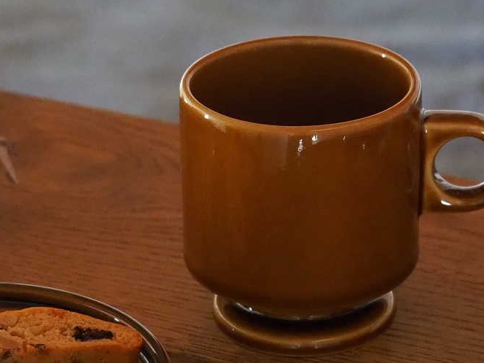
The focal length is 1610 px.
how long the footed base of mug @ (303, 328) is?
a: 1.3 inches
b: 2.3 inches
b
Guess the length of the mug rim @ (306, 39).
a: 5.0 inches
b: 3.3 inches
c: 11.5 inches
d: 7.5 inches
b
